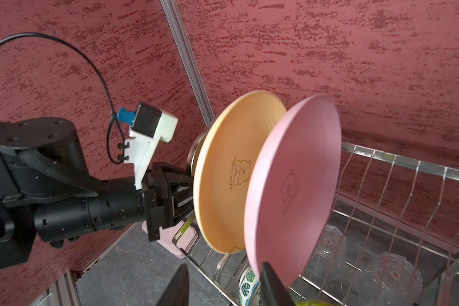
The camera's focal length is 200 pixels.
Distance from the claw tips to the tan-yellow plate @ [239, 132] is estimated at 17.6 centimeters.
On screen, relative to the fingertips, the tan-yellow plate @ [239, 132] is higher.
